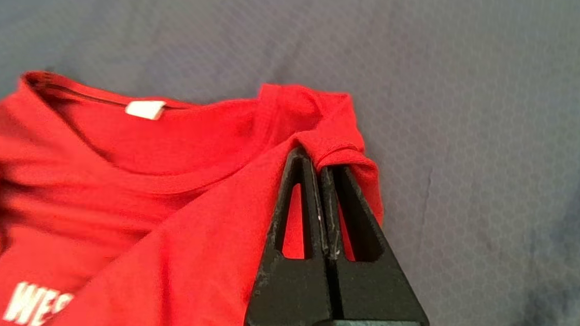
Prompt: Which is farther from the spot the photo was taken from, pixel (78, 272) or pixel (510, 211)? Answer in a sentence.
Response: Measured from the camera, the farther of pixel (78, 272) and pixel (510, 211) is pixel (78, 272).

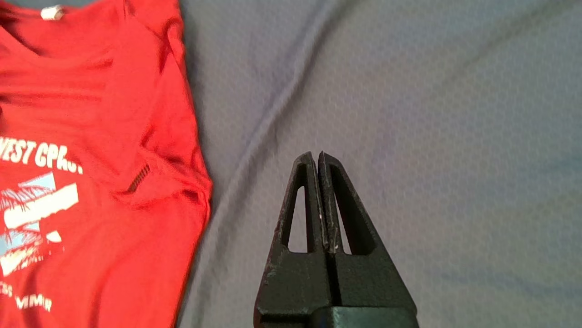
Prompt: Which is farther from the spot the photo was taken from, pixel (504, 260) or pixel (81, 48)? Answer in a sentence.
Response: Measured from the camera, the farther of pixel (504, 260) and pixel (81, 48) is pixel (81, 48).

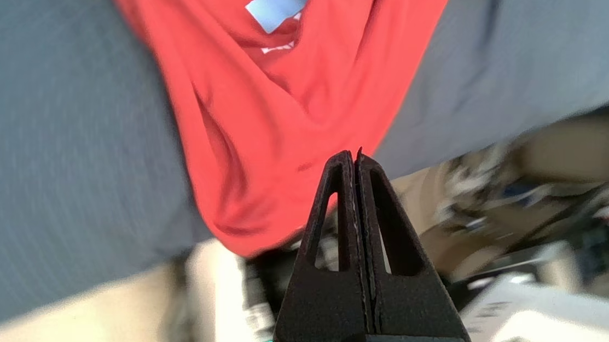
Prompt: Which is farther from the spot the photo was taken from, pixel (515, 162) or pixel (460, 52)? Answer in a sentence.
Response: Measured from the camera, the farther of pixel (515, 162) and pixel (460, 52) is pixel (515, 162).

